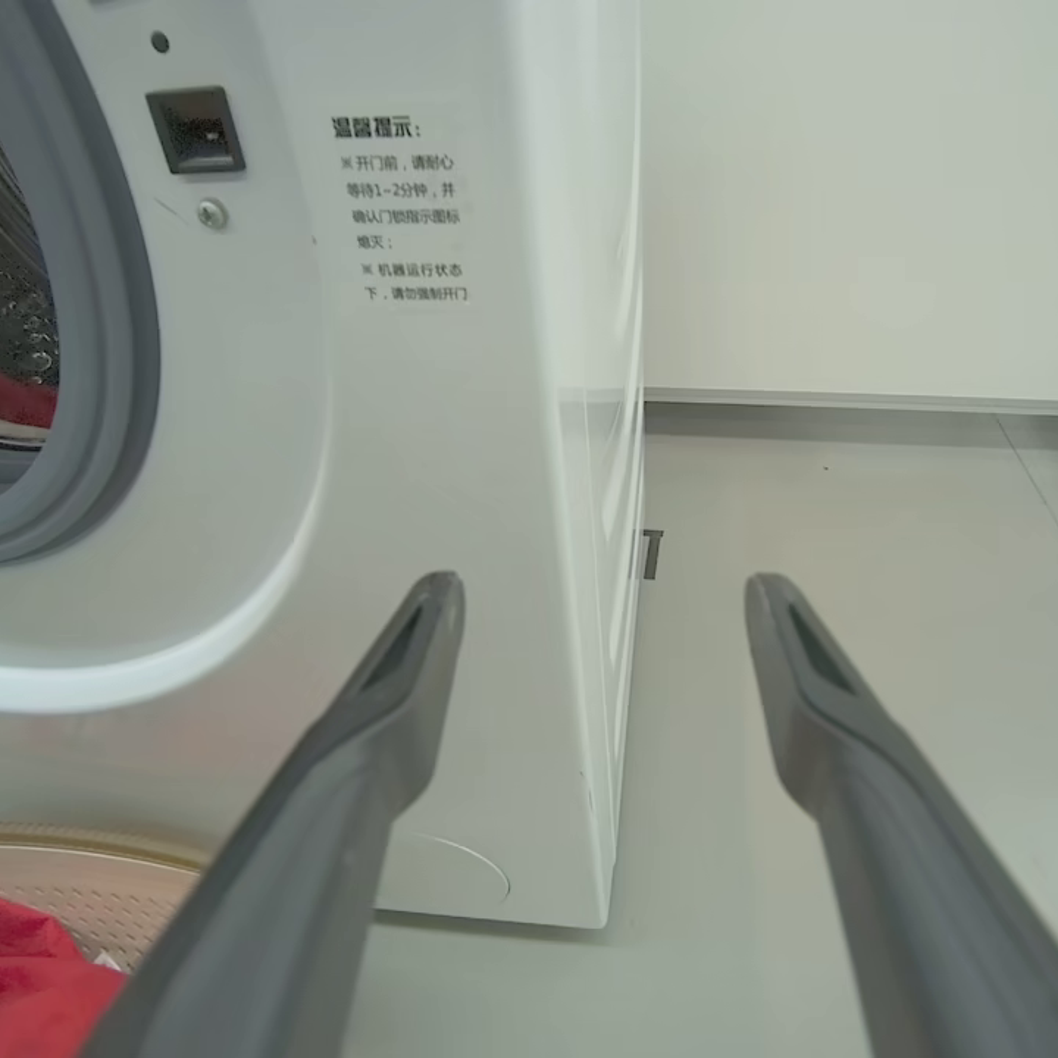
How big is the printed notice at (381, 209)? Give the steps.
True span ≈ 3.6 cm
Endpoints: (333, 212), (470, 206)
Apparent span = √((470 - 333)² + (212 - 206)²) = 137 px
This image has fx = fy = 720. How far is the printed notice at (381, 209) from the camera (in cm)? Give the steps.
Distance = focal length × true span / apparent span = 720 × 3.6 / 137 = 18.9 cm
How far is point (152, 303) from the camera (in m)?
0.23
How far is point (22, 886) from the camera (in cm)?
41.1
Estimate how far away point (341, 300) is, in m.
0.20
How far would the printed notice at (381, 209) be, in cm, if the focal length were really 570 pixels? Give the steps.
Distance = focal length × true span / apparent span = 570 × 3.6 / 137 = 15.0 cm
